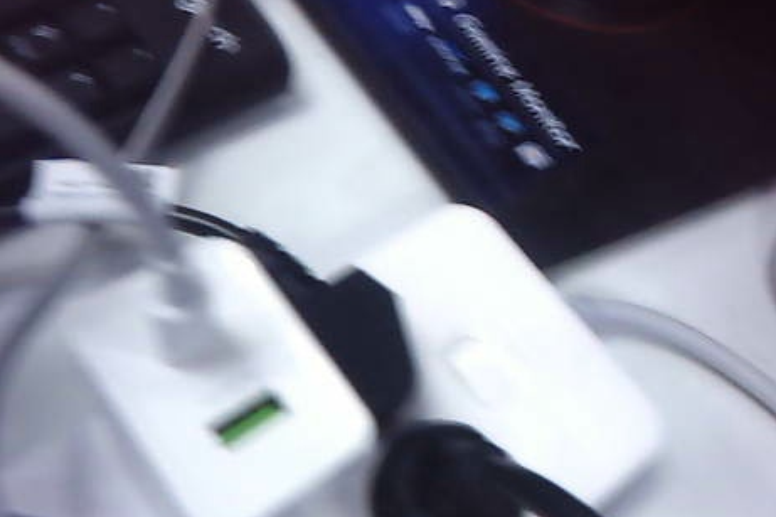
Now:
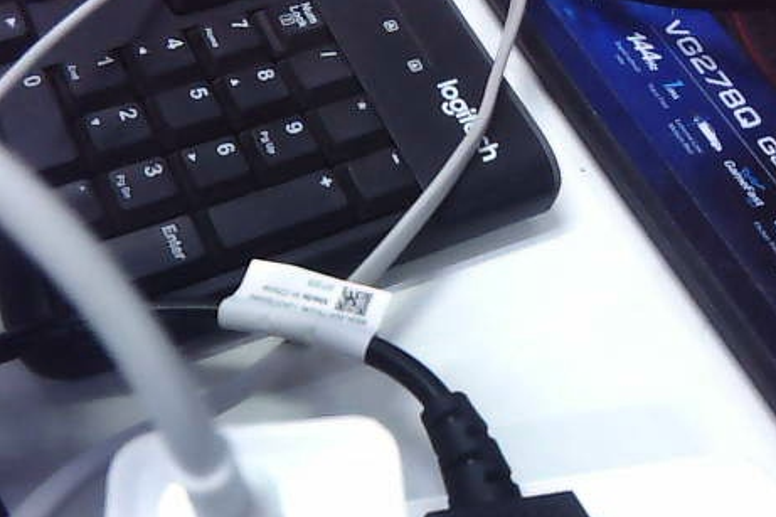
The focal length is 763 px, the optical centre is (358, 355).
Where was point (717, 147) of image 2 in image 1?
[422, 25]
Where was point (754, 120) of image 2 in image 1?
[454, 0]
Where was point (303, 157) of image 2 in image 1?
[55, 57]
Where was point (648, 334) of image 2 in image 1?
[380, 187]
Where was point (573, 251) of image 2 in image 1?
[313, 125]
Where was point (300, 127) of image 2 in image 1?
[48, 30]
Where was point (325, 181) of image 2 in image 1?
[77, 76]
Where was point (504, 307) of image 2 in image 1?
[258, 177]
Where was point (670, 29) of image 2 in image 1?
out of view
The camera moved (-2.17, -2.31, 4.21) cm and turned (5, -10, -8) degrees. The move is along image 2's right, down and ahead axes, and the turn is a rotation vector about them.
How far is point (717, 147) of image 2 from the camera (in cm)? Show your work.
Same point in image 1: (422, 25)
Lens distortion: small
With the camera's turn undone = (422, 25) rotated by (-5, 10, 8) degrees = (596, 113)
Parallax in x = 596 - 717 = -121 px
Pixels from centre = 596 - 358 = 238 px
Depth = (focal length * move right - pixels from centre * move ahead) / parallax = (763 * (-2.17) - 238 * 4.21) / (-121) = (-1655.71 - 1001.98) / (-121) = -2657.69 / (-121) = 22.0 cm
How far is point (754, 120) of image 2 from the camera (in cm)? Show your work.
Same point in image 1: (454, 0)
Lens distortion: small
With the camera's turn undone = (454, 0) rotated by (-5, 10, 8) degrees = (633, 91)
Parallax in x = 633 - 754 = -121 px
Pixels from centre = 633 - 358 = 275 px
Depth = (focal length * move right - pixels from centre * move ahead) / parallax = (763 * (-2.17) - 275 * 4.21) / (-121) = (-1655.71 - 1157.75) / (-121) = -2813.46 / (-121) = 23.3 cm
